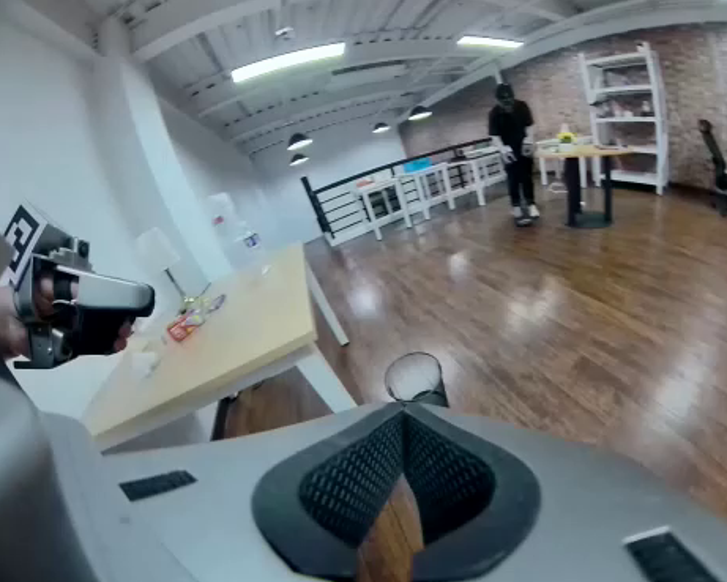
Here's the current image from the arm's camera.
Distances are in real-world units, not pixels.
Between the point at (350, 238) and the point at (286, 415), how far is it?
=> About 3.12 m, straight-line.
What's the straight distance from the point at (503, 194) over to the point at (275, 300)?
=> Approximately 3.96 m.
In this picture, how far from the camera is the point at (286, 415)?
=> Somewhere near 1.32 m.
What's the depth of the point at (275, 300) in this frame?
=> Approximately 0.75 m.
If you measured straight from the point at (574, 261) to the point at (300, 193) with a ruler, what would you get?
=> They're about 5.95 m apart.
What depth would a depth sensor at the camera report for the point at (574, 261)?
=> 1.38 m or so.
